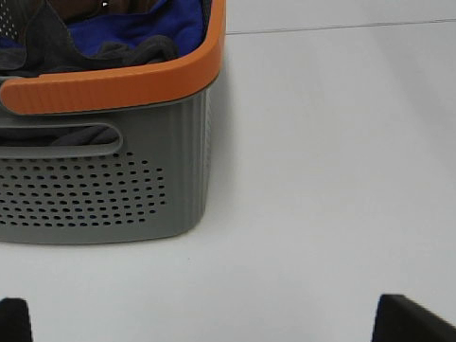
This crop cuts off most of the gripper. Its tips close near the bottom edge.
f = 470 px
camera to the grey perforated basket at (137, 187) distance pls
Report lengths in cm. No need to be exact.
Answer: 38 centimeters
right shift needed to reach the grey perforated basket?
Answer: No
